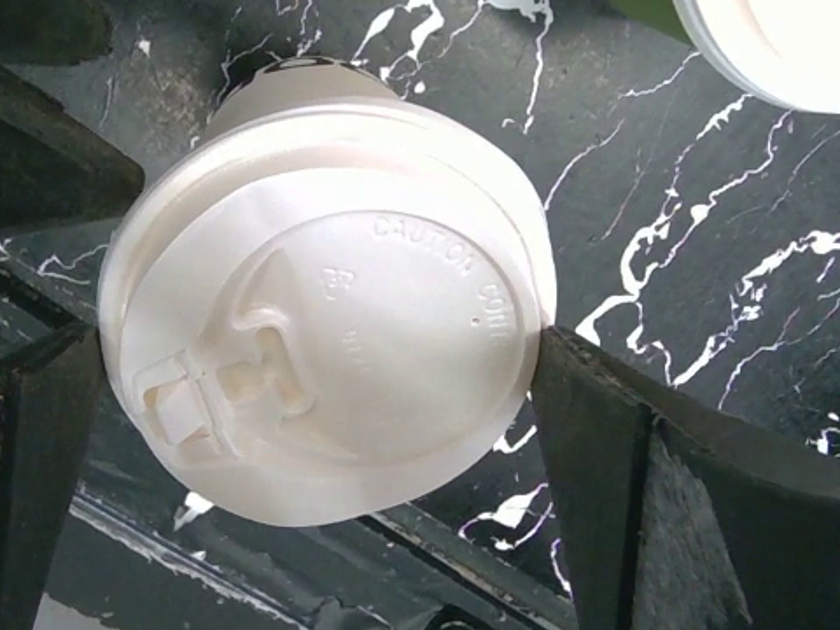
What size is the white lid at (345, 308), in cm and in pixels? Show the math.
True span ≈ 8.3 cm
Opposite edges: (110, 367), (549, 257)
Span in the image = √((549 - 110)² + (367 - 257)²) = 453 px
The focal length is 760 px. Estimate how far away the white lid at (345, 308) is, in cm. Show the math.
Depth = focal length · true span / span in the image = 760 · 8.3 / 453 = 13.9 cm
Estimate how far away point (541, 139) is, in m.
0.286
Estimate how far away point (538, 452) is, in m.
0.336
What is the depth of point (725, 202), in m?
0.299
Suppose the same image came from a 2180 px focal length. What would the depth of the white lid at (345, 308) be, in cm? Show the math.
Depth = focal length · true span / span in the image = 2180 · 8.3 / 453 = 39.9 cm
